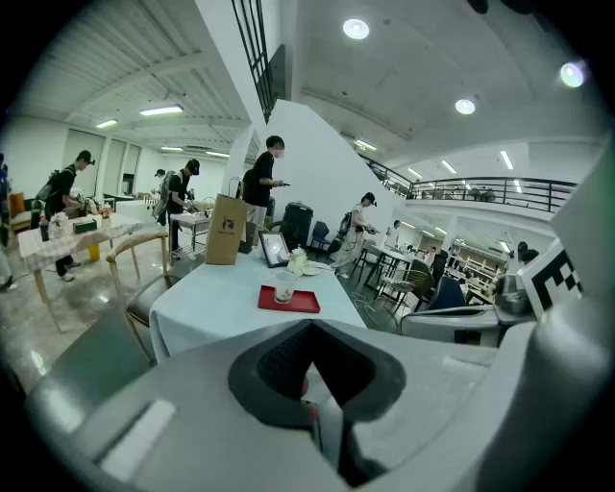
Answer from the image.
Could you estimate how far the cup at column 283, row 287 is from the camera in m?
=> 0.41m
Could you estimate how far point column 235, row 174 is from the camera in m?
=> 2.36m
Could you estimate how far point column 207, row 183 is from the camera in m?
=> 3.77m
